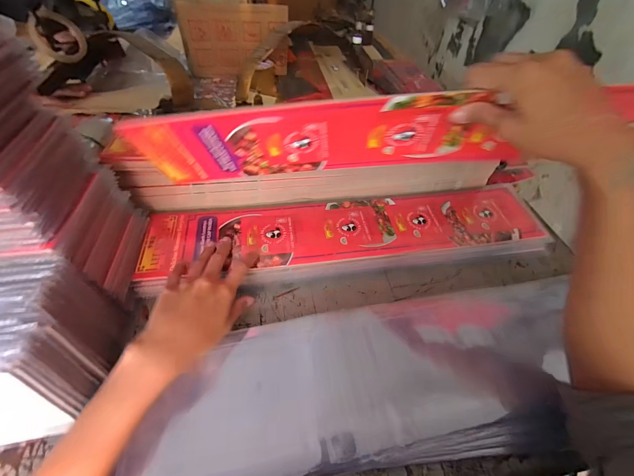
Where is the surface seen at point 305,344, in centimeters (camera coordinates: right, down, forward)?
(-1.2, 11.3, 29.8)

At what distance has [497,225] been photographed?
0.421 m

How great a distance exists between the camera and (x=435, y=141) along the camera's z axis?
30.7cm

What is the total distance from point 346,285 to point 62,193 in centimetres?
31.6

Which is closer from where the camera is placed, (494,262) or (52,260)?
(52,260)

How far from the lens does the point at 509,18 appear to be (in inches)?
43.89

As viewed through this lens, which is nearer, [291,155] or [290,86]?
[291,155]

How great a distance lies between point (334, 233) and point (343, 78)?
0.586m

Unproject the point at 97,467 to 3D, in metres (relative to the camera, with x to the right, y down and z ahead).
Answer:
(-0.160, 0.167, 0.206)

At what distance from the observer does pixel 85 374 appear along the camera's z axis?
0.812ft

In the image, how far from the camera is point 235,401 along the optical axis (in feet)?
0.902

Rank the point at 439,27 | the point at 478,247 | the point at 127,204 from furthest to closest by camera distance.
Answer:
the point at 439,27
the point at 478,247
the point at 127,204

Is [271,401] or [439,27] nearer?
[271,401]

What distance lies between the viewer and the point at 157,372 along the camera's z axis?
0.762ft

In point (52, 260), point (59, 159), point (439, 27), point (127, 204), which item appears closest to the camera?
point (52, 260)

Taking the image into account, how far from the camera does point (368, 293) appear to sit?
0.366m

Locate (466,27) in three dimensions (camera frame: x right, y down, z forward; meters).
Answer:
(0.710, -0.999, 1.341)

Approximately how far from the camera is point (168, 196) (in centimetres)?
39.4

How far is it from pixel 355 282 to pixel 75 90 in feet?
2.493

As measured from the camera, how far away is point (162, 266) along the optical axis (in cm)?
35.0

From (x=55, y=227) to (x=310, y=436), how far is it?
0.980 ft

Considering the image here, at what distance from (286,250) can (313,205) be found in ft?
0.299

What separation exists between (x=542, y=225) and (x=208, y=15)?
80.9 cm
